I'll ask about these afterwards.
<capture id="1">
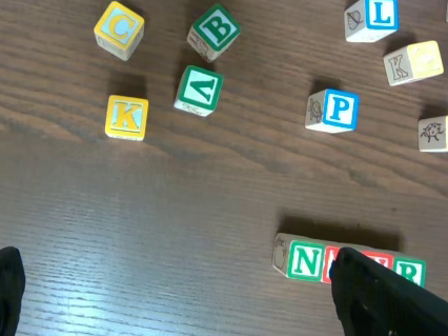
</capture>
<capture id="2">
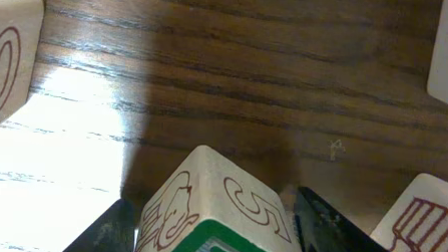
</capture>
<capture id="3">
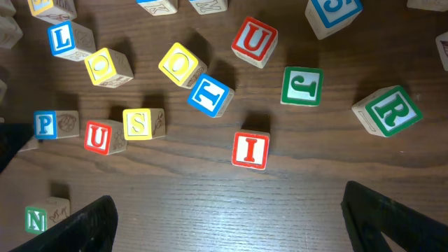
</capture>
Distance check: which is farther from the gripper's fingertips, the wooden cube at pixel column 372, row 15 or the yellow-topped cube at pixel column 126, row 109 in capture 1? wooden cube
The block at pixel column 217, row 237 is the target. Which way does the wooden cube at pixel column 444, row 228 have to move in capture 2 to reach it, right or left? left
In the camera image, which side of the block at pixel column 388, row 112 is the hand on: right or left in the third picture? left
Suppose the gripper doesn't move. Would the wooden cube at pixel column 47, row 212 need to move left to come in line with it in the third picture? No.
